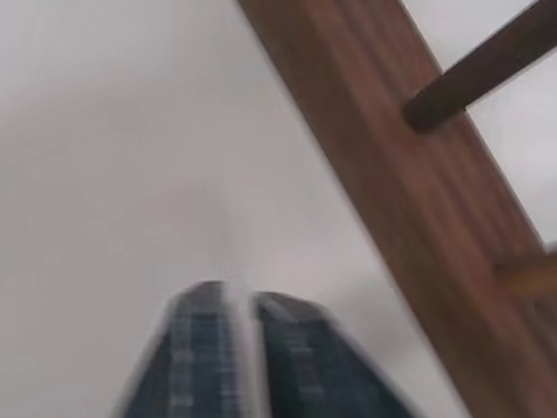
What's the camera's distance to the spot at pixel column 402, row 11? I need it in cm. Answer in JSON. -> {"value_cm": 16}
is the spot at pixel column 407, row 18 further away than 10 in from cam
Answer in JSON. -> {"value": false}
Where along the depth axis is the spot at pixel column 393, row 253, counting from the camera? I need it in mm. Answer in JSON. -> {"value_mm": 156}
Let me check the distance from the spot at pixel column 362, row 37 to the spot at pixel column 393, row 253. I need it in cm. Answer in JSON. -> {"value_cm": 5}
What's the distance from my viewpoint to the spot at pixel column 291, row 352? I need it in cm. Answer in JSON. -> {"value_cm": 7}
